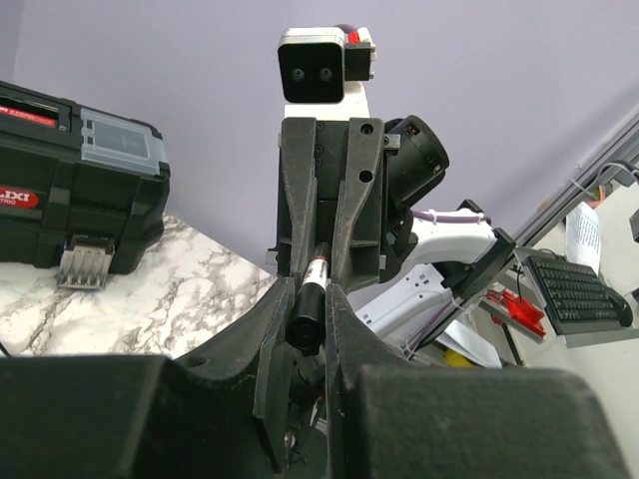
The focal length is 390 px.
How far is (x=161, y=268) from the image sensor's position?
73.2cm

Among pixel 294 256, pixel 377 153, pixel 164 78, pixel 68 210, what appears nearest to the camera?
pixel 294 256

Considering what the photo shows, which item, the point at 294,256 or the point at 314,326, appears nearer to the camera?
the point at 314,326

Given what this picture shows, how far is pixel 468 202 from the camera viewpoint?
1.683ft

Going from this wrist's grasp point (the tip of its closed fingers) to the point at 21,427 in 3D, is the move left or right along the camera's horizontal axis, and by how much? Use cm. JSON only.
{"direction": "left", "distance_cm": 1.8}

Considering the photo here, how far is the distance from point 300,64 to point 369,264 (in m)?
0.14

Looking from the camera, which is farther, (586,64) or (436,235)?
(586,64)

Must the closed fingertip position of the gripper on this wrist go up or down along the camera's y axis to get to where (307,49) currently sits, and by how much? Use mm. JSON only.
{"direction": "up", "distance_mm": 140}

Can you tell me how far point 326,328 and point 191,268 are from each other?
0.72 metres

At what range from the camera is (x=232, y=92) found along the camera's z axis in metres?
0.75

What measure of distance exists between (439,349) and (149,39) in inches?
37.69

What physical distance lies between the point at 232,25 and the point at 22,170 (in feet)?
1.38

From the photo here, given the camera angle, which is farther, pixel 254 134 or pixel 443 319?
pixel 443 319

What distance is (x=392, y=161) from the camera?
0.33 metres

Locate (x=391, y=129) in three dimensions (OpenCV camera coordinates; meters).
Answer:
(0.059, -0.098, 0.332)

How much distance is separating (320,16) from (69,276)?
1.923 ft

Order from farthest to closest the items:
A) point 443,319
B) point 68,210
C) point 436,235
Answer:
1. point 443,319
2. point 68,210
3. point 436,235

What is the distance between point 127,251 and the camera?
61.8cm

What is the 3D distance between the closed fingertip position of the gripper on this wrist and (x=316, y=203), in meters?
0.08

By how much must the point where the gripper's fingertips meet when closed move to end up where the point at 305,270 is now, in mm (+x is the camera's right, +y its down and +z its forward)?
(-1, -7, 29)

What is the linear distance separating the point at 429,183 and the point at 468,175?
45.4cm

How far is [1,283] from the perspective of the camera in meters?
0.55

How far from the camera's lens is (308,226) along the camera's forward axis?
198mm

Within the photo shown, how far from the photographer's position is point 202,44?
2.343 feet

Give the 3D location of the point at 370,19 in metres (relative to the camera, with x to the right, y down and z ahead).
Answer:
(0.081, -0.377, 0.649)

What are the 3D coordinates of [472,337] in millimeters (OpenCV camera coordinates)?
(403, 250, 1043)

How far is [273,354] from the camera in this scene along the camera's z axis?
0.08m
